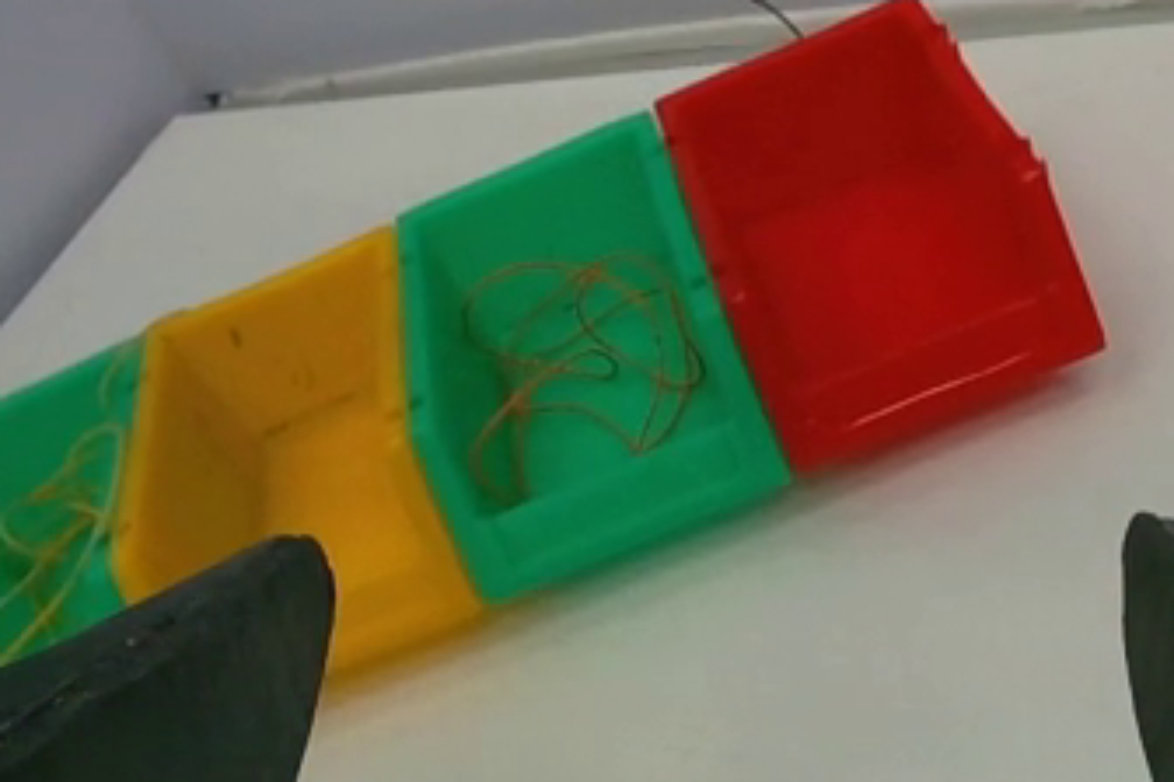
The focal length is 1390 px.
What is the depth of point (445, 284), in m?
0.584
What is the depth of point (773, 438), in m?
0.490
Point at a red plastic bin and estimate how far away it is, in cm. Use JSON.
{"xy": [875, 214], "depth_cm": 60.0}
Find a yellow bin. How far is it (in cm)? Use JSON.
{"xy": [267, 417], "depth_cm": 63.0}
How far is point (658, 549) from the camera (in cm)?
52.2
